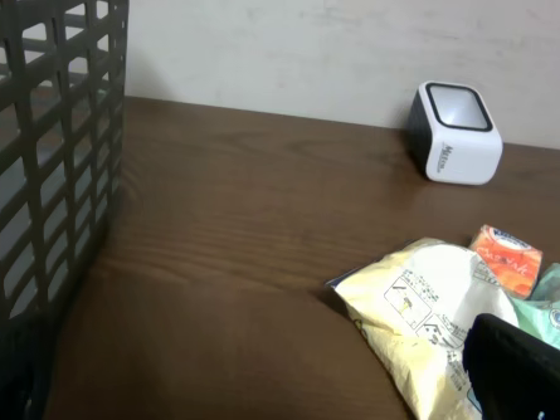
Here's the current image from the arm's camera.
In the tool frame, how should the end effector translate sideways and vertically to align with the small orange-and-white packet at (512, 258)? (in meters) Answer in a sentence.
The sideways and vertical offset from the gripper's axis to the small orange-and-white packet at (512, 258) is 0.205 meters right and 0.123 meters down.
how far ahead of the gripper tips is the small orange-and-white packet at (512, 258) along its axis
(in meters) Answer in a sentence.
Moving straight along its axis, the tool tip reaches the level of the small orange-and-white packet at (512, 258) after 0.209 meters.
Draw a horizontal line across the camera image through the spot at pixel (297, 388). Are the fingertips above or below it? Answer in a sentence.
The fingertips appear above the spot at pixel (297, 388) in the camera image.
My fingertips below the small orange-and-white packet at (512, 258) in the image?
Yes.
